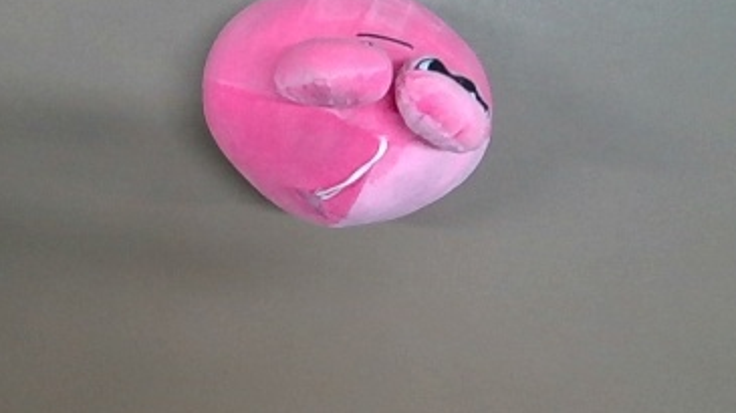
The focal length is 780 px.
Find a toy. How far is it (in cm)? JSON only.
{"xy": [347, 101], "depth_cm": 39.7}
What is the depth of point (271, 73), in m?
0.453
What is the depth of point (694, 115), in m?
0.568
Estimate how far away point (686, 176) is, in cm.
57.9
